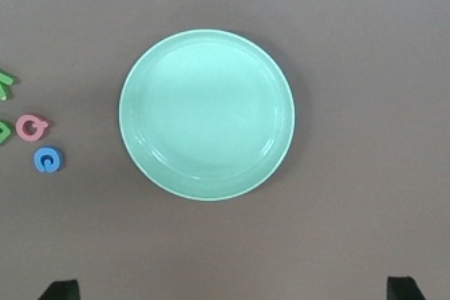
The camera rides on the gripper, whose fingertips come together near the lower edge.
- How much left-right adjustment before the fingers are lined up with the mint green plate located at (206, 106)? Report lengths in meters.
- 0.056m left.
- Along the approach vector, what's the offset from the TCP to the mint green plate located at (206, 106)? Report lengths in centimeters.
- About 44.6cm.
